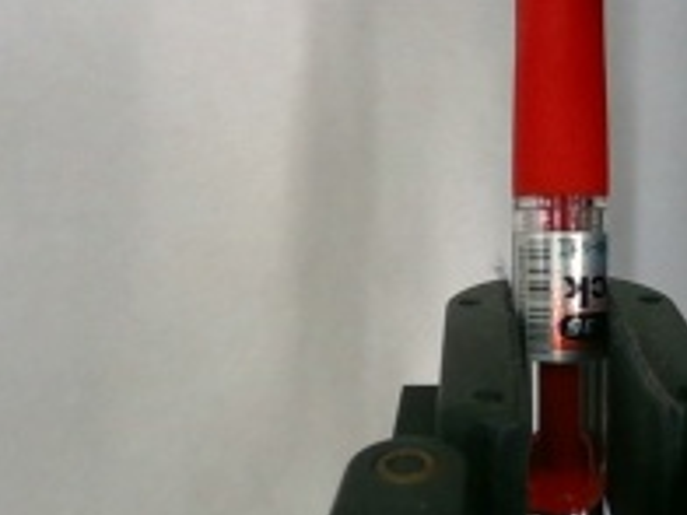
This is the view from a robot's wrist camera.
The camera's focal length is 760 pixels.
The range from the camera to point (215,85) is 16 cm.
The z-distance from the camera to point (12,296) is 16 cm.
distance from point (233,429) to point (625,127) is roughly 10 cm
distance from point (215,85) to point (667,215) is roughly 10 cm
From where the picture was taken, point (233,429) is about 16 cm away.
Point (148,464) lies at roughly 16 cm from the camera.
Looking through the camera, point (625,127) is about 15 cm away.
